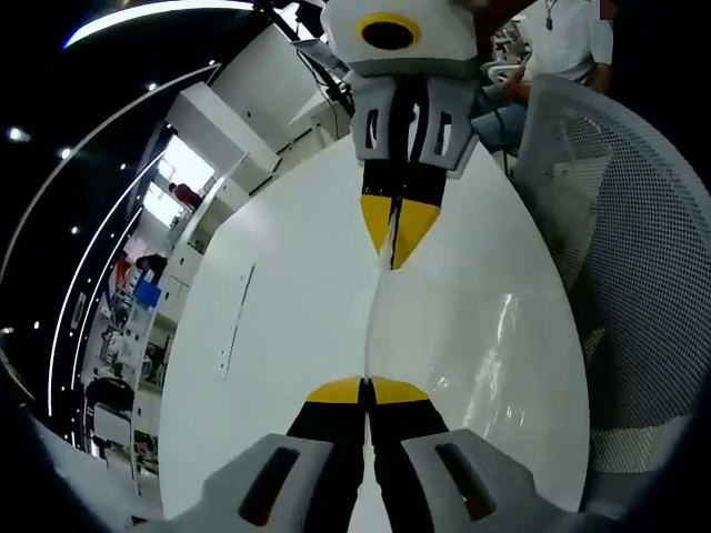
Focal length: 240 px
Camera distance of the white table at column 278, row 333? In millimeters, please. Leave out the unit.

384

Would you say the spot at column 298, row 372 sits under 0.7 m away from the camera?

Yes

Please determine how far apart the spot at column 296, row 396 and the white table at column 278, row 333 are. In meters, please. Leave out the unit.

0.125

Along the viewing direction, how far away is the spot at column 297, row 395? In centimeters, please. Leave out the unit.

29.4

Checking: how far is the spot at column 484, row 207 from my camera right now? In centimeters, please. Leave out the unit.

28.6

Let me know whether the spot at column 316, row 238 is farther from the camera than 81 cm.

No

